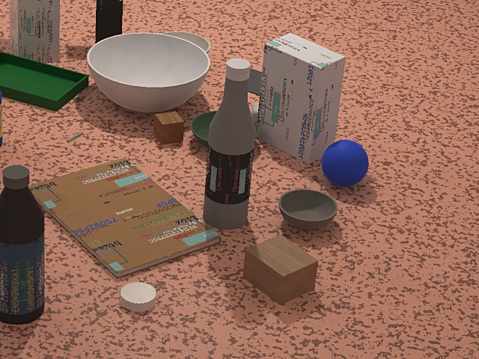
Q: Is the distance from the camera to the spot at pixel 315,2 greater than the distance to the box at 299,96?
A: yep
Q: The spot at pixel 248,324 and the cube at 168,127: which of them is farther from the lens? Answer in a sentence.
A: Comparing the cube at 168,127 and the spot at pixel 248,324, the more distant object is the cube at 168,127.
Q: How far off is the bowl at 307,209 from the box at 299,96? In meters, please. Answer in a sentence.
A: The distance from the box at 299,96 to the bowl at 307,209 is 0.18 metres.
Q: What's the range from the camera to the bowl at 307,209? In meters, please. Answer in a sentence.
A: From the look of it, the bowl at 307,209 is 1.77 metres from the camera.
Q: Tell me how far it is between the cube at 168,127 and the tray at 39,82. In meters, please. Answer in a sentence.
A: distance from the cube at 168,127 to the tray at 39,82 is roughly 0.27 metres
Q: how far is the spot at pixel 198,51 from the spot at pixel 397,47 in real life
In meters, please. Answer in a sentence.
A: The distance from the spot at pixel 397,47 to the spot at pixel 198,51 is 0.41 metres.
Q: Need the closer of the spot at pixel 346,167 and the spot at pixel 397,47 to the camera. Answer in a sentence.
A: Depth-wise, of the spot at pixel 346,167 and the spot at pixel 397,47, the nearer is the spot at pixel 346,167.
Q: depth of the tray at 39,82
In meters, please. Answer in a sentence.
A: The distance between the lens and the tray at 39,82 is 2.03 metres.
